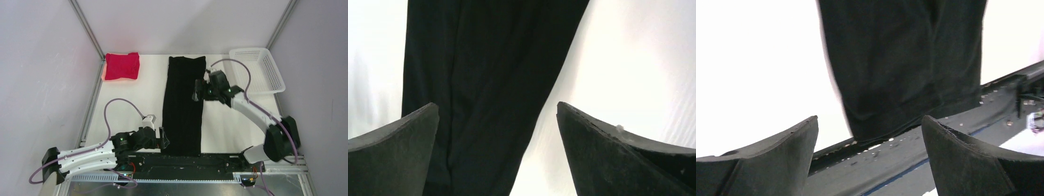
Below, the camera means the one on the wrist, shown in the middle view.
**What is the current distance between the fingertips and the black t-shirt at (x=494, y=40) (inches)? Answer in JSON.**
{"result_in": 5.5}

